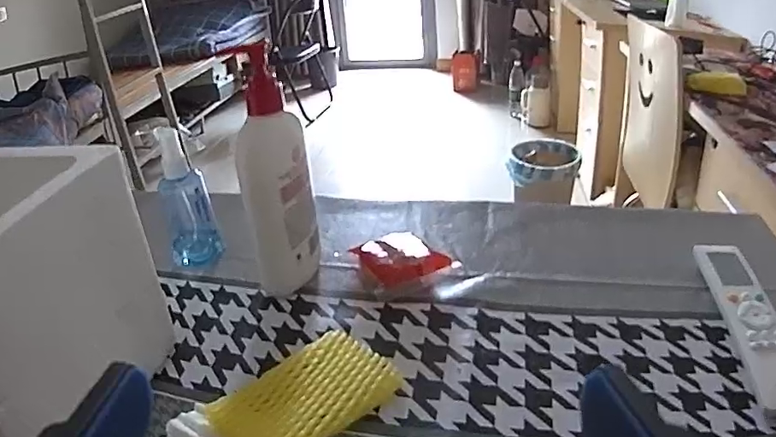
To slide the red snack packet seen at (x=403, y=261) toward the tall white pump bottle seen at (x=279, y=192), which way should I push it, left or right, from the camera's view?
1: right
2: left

2

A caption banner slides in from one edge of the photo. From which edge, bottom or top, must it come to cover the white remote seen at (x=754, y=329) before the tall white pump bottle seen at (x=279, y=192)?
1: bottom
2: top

1

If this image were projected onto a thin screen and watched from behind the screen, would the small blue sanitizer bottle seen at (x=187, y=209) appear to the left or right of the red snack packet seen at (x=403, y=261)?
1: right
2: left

1

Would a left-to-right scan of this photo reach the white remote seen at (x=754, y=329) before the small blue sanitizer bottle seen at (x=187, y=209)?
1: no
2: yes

1

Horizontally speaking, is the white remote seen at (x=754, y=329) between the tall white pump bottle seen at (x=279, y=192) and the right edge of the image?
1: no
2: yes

2

